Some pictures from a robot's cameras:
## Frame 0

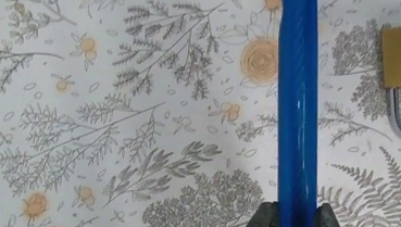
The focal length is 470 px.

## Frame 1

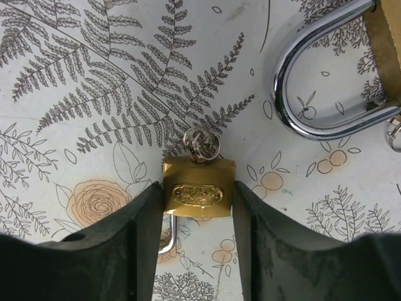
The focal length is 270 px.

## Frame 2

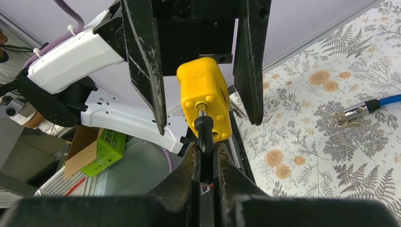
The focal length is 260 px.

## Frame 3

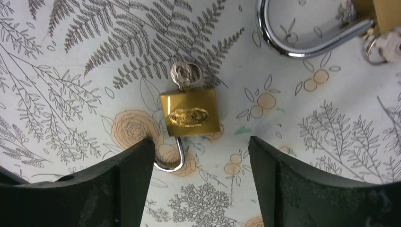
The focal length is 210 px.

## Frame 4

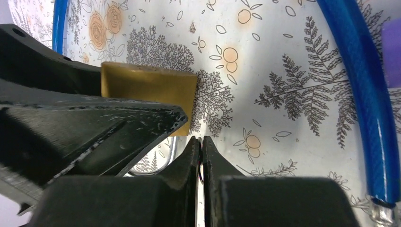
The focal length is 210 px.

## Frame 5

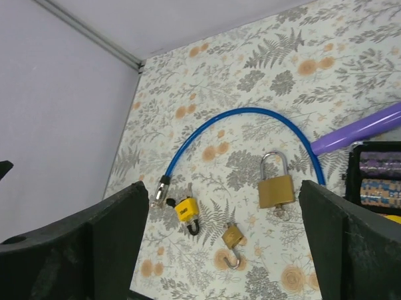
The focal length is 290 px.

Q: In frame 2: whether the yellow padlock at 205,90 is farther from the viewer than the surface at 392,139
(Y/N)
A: N
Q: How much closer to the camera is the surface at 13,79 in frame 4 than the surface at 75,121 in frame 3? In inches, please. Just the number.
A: 1.1
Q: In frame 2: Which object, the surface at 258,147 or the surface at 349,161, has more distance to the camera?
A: surface at 258,147
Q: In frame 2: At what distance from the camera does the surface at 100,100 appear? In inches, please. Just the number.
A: 19.1
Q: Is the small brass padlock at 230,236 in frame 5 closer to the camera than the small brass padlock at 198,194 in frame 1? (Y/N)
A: N
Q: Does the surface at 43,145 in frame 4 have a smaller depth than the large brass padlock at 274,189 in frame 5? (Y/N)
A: Y
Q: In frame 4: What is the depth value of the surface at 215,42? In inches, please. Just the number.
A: 5.5
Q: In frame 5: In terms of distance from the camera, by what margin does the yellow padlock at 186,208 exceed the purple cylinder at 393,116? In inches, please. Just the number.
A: 8.4
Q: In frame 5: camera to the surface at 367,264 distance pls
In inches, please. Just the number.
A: 2.9
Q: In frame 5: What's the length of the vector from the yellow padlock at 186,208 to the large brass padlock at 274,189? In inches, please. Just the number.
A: 8.2
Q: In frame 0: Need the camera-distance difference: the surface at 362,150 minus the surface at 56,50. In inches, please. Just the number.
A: -3.1
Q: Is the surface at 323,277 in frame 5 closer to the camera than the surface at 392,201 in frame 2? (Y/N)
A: Y
